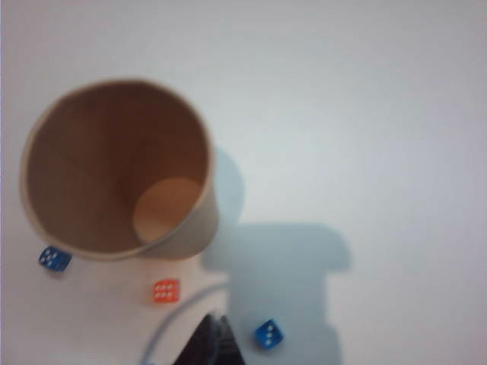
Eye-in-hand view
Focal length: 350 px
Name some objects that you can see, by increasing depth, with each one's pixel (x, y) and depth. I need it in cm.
blue die: [268, 334]; 18.1 cm
beige cup: [116, 169]; 18.6 cm
red die: [163, 290]; 19.2 cm
blue die: [52, 258]; 20.1 cm

